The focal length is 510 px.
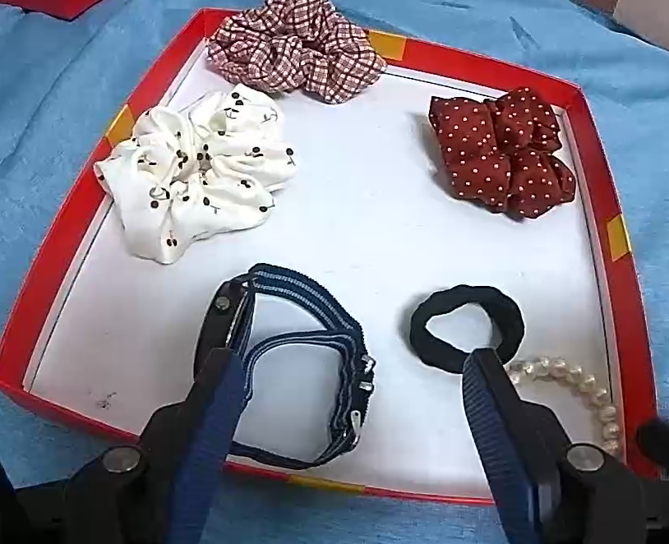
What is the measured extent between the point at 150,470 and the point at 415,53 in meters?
0.295

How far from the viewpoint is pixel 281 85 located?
0.892 feet

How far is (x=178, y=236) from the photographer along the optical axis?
206 mm

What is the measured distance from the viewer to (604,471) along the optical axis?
0.070 m

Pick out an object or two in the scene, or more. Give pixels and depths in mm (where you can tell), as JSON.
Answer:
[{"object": "red tray", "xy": [599, 172], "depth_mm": 260}, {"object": "pearl bracelet", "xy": [573, 378]}, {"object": "blue striped band", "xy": [277, 275]}, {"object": "checked scrunchie", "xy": [293, 41], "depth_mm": 267}, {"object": "black hair tie", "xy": [421, 329]}]

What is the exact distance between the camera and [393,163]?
262 mm

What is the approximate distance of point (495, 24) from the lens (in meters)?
0.379

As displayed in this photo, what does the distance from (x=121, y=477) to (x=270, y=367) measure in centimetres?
12.2

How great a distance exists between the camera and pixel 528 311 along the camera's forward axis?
0.223 metres

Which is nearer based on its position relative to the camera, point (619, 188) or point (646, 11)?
point (619, 188)

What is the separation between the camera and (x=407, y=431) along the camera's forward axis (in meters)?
0.188

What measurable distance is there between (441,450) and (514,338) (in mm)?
58

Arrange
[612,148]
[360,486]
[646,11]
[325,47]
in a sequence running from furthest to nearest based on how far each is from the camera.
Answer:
1. [646,11]
2. [612,148]
3. [325,47]
4. [360,486]

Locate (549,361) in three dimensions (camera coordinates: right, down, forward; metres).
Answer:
(0.093, 0.041, 0.205)

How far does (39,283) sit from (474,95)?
27.5 cm

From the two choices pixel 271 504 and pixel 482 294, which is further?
pixel 482 294

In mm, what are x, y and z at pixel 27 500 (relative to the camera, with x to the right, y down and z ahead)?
(-53, 40, 69)

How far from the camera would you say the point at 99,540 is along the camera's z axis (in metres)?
0.059
